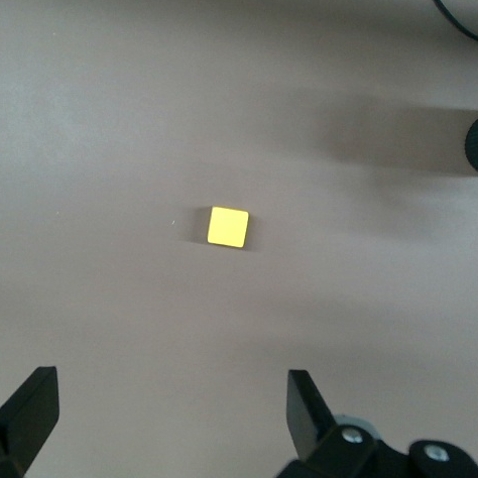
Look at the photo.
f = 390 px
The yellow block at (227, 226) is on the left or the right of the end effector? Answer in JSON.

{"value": "right"}

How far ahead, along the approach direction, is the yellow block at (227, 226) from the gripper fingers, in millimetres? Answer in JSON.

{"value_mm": 378}

